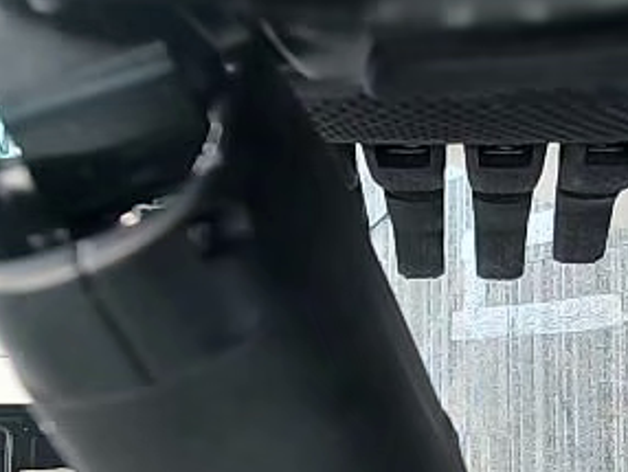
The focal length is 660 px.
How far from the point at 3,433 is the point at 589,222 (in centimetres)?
137.4

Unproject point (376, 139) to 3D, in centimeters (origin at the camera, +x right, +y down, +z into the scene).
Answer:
(0.9, -1.3, 9.5)

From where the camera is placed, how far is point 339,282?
0.181 feet

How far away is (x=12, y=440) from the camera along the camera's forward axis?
133.3 centimetres

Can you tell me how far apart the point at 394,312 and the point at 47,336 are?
0.090 ft

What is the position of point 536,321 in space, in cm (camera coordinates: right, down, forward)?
(29.5, 11.1, 85.3)

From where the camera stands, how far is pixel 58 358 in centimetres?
5.3

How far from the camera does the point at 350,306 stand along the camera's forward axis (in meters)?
0.055

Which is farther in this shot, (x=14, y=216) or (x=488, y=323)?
(x=488, y=323)

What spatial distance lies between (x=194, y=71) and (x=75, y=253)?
1.6cm

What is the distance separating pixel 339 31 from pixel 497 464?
0.909m

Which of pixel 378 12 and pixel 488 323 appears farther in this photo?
pixel 488 323

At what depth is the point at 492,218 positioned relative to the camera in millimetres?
158

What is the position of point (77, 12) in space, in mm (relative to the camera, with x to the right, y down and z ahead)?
(-16, -15, 55)

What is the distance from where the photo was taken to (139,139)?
0.184 feet

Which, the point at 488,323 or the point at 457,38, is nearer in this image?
the point at 457,38

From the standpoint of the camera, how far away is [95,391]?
5.3 cm

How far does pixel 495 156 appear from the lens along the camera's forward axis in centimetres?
12.8

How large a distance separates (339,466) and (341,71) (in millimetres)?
34

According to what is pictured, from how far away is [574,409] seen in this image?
0.775 meters

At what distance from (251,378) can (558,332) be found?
0.839m
